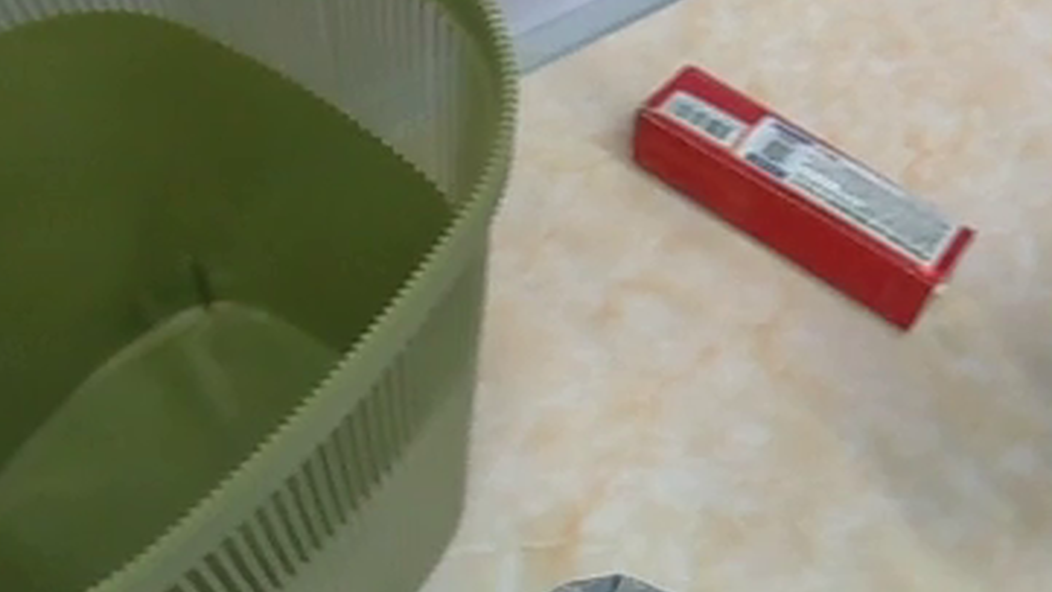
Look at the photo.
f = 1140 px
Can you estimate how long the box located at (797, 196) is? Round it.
approximately 19 centimeters
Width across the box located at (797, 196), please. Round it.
approximately 6 centimeters
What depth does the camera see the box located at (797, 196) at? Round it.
approximately 60 centimeters
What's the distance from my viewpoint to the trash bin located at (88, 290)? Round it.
approximately 53 centimeters
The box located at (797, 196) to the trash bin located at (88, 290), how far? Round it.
approximately 35 centimeters
